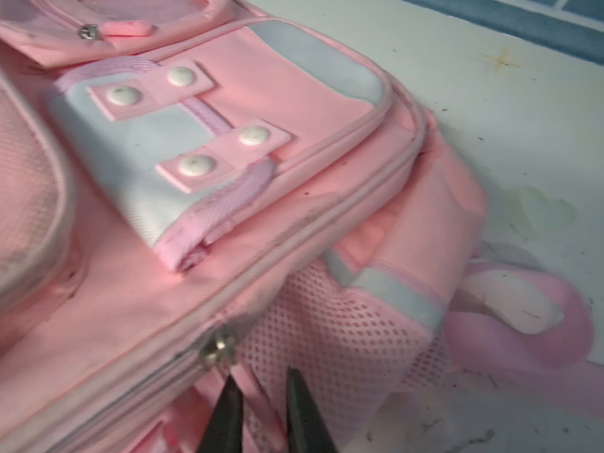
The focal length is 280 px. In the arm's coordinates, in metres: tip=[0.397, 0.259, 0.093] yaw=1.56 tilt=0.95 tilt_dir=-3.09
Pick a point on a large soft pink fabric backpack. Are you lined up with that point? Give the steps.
Large soft pink fabric backpack: pixel (159, 199)
Where the gripper would land if lowered straight down: (270, 384)
Offset right in the image: about -0.035 m
Offset up in the image: about 0.060 m
Image right, in the arm's axes = (cos(yaw), sin(yaw)) = (cos(1.56), sin(1.56)) = (0.011, 1.000)
Image up, in the arm's axes = (-sin(yaw), cos(yaw)) = (-1.000, 0.011)
Move = offset right * image right + offset up * image up = -0.035 * (0.011, 1.000) + 0.060 * (-1.000, 0.011) = (-0.060, -0.034) m
Target = tip + move = (0.397, 0.259) + (-0.060, -0.034) = (0.337, 0.225) m
Distance to move = sqrt((-0.060)^2 + (-0.034)^2) = 0.069 m
Lined up (within 0.02 m)? 0.069 >= 0.02, so no
